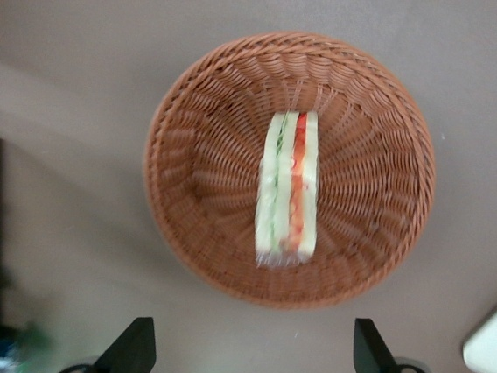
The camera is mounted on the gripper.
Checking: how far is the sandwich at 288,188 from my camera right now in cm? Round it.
About 30 cm.

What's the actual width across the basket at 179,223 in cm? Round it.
About 28 cm.

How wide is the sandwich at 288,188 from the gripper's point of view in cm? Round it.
About 5 cm.

